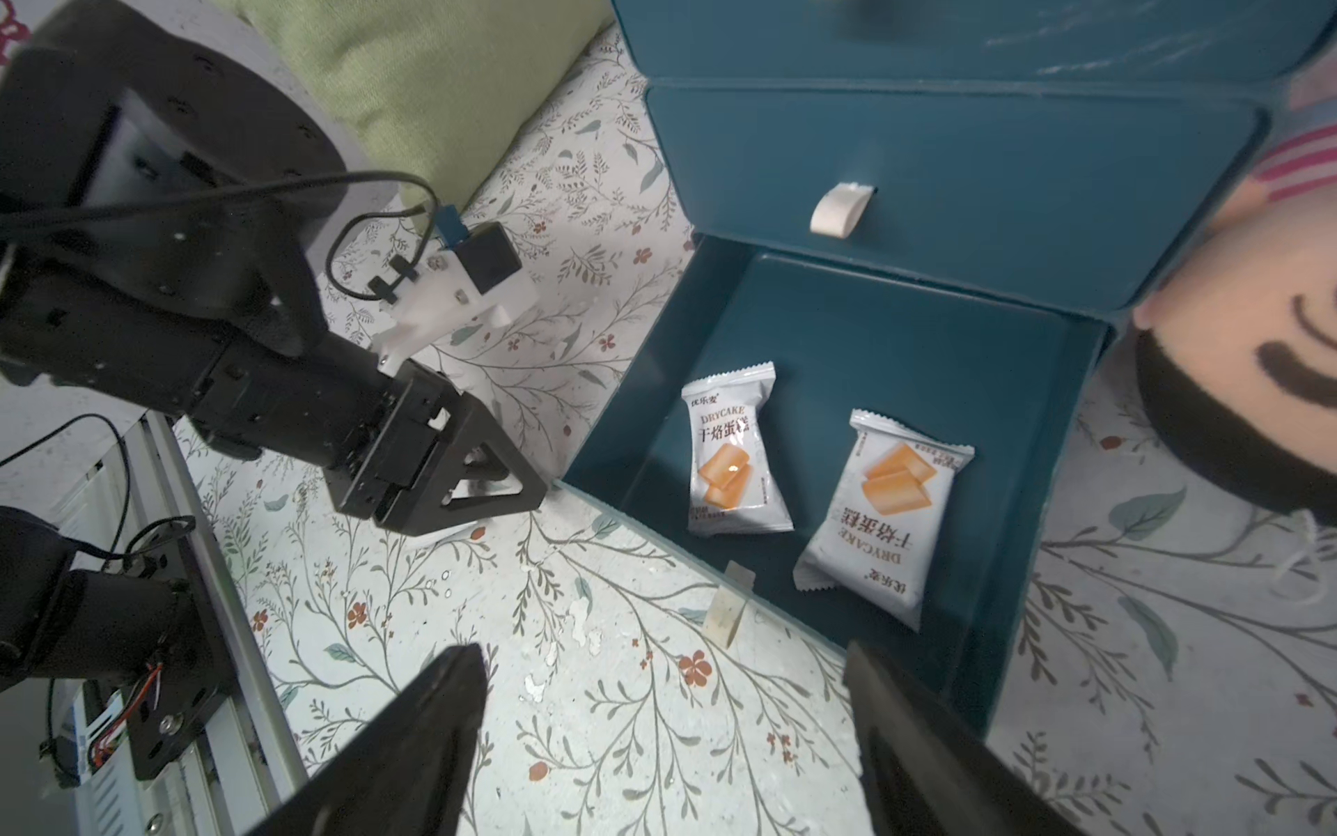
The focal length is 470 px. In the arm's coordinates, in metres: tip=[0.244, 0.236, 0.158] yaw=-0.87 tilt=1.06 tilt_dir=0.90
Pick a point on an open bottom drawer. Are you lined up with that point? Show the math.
Open bottom drawer: at (906, 339)
Going straight down, the gripper lands at: (776, 705)
Error right in the image ~ 0.096 m
Error up in the image ~ 0.166 m
Image right, in the arm's axes = (cos(yaw), sin(yaw)) = (cos(-0.87), sin(-0.87)) = (0.645, -0.764)
Image up, in the arm's axes = (-sin(yaw), cos(yaw)) = (0.764, 0.645)
Move = error right * image right + error up * image up = 0.096 * (0.645, -0.764) + 0.166 * (0.764, 0.645) = (0.189, 0.034) m
New position = tip + move = (0.244, 0.236) + (0.189, 0.034) = (0.433, 0.270) m
Length of the move = sqrt(0.189**2 + 0.034**2) = 0.192 m
Lined up (within 0.02 m)? 0.192 >= 0.02, so no
